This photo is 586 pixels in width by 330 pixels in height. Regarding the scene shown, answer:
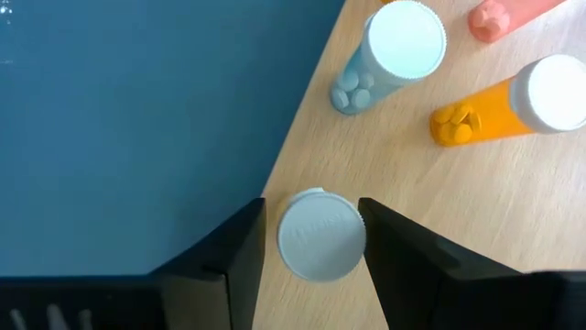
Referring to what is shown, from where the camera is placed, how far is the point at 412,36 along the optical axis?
0.09 meters

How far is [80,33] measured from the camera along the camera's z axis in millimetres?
182

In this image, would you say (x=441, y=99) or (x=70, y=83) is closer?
(x=441, y=99)

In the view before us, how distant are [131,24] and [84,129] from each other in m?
0.07

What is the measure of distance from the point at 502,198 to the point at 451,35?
0.09m

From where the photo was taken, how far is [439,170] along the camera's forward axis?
15.5 centimetres

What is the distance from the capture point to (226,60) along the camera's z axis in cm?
19.1

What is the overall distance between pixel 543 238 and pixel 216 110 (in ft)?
0.65

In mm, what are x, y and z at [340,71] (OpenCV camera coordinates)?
(25, -47, 152)

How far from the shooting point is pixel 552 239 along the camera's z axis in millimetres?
158

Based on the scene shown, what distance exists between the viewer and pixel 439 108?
6.10 inches

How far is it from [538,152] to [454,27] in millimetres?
83

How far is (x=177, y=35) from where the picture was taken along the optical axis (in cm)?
18.8

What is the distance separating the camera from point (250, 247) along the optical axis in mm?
76

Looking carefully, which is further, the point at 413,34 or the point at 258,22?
the point at 258,22

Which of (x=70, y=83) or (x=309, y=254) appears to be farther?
(x=70, y=83)

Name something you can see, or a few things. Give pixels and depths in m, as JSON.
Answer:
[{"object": "upright white-capped bottle", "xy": [320, 236], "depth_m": 0.086}]

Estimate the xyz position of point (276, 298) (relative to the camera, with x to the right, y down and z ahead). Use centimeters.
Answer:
(-0.7, 6.3, 14.1)
